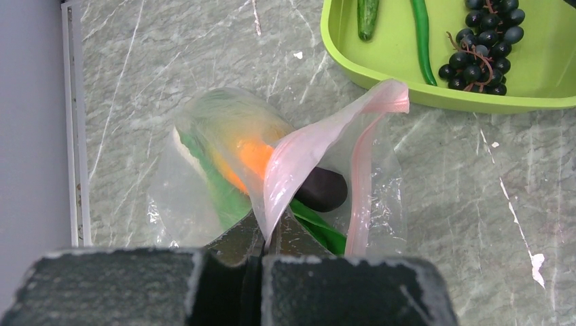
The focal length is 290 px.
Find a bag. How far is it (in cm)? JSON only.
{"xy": [320, 186], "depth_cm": 26.4}
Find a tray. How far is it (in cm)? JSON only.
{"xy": [377, 60], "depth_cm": 36.6}
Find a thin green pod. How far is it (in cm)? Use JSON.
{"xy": [424, 60], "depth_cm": 34.8}
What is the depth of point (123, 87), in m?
0.425
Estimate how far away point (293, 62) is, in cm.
38.9
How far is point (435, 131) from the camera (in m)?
0.341
